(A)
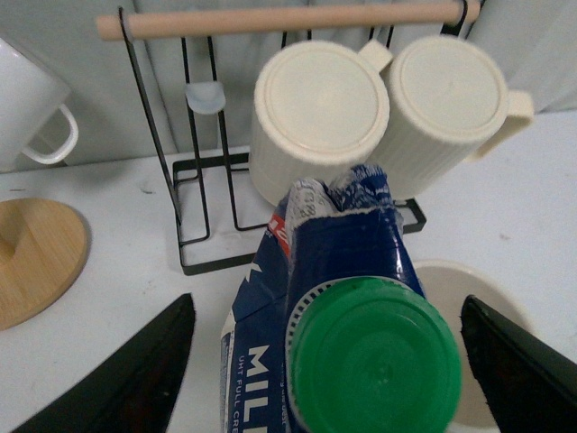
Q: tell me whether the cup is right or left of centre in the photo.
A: Right
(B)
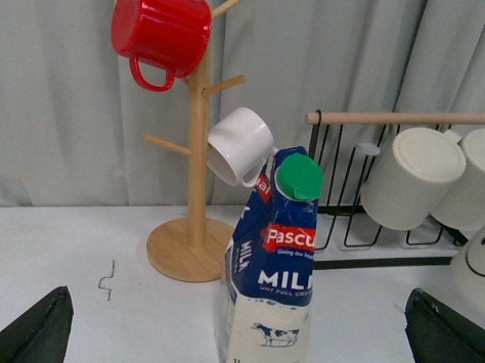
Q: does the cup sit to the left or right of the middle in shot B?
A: Left
